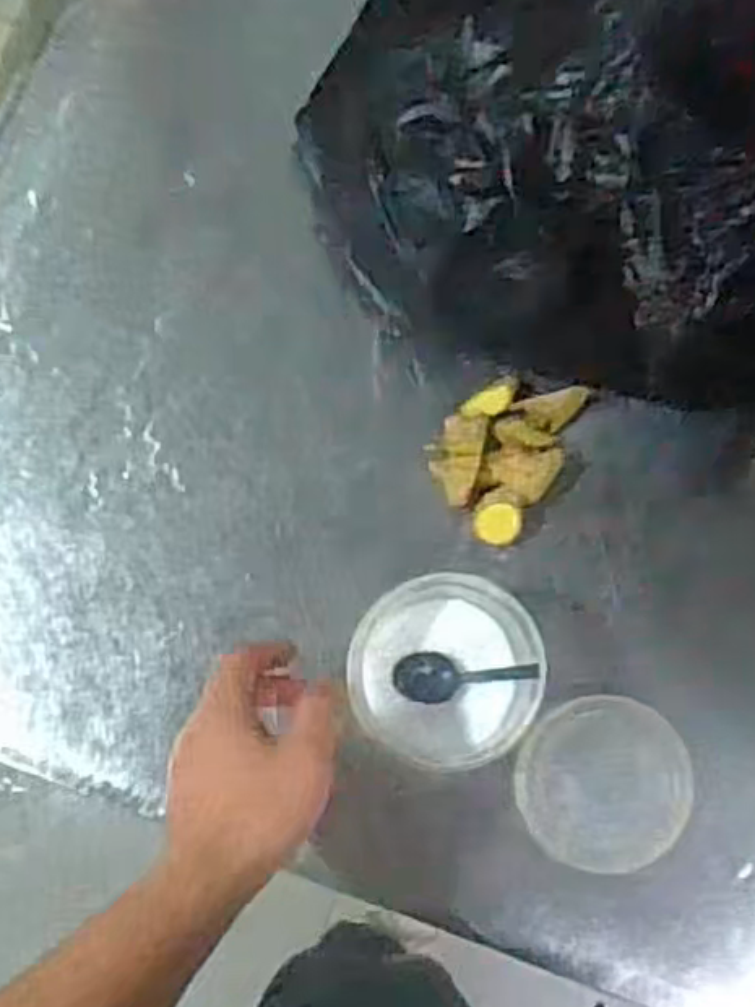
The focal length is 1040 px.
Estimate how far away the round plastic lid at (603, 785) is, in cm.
65.5
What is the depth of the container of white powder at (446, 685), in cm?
62.3
